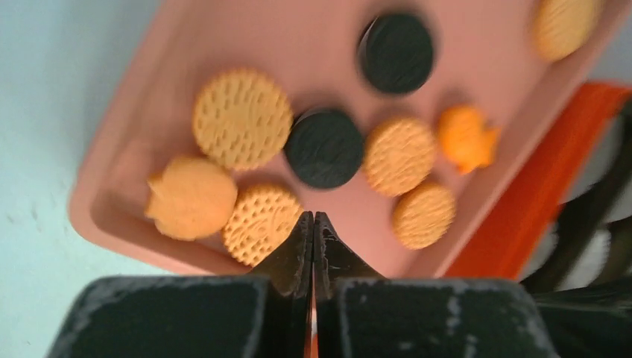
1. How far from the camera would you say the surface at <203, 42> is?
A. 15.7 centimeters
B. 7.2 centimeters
A
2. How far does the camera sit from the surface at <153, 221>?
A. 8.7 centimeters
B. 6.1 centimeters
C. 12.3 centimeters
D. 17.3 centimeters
D
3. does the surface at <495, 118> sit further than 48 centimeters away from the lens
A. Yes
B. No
B
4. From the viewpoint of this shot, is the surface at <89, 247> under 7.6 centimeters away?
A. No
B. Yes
A
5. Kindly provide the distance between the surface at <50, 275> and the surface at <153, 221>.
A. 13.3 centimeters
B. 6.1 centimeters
B
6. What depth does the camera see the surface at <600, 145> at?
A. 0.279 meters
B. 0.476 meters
A
